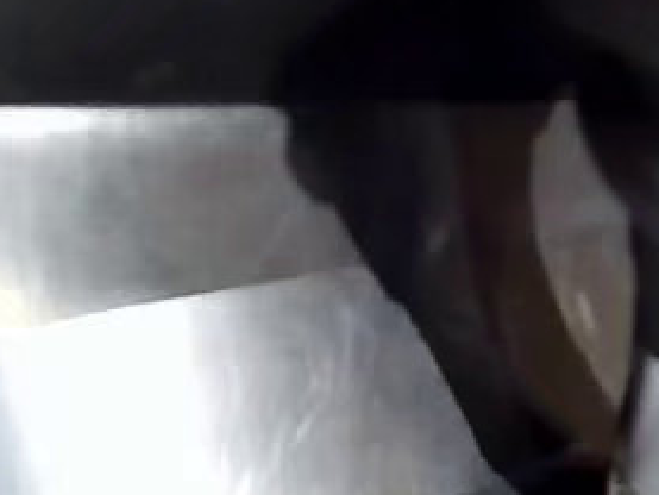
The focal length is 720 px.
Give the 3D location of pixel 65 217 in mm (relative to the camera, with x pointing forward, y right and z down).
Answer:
(100, -33, -3)

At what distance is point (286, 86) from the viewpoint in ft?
0.352

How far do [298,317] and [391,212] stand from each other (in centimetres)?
2.3

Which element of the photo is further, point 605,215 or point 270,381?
point 605,215

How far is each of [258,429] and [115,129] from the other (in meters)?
0.044

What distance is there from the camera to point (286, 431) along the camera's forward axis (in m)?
0.100

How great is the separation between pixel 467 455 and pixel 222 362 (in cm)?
4.3

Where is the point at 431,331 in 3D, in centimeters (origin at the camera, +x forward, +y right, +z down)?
(11.1, 1.6, 1.3)

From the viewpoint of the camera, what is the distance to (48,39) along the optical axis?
0.115 metres

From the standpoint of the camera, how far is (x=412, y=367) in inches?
4.27

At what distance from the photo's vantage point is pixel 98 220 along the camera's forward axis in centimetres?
10.1

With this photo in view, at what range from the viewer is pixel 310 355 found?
0.341ft

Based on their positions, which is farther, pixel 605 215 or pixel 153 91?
pixel 605 215

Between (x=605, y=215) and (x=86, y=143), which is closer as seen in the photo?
(x=86, y=143)

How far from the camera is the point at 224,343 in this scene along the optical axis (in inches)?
3.99

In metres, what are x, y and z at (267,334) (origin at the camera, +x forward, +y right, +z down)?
(0.103, -0.008, 0.012)

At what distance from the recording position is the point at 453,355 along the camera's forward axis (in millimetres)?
119

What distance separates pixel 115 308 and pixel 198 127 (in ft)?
0.091

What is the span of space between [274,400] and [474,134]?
0.058 meters

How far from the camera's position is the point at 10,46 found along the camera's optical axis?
0.116 m

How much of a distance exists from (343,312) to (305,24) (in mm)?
39
